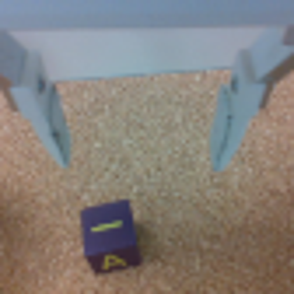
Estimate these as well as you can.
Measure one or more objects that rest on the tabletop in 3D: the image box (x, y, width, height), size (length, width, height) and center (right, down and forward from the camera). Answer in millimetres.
dark purple cube: [80, 200, 60, 73], [35, 34, 35], [-24, 64, 257] mm

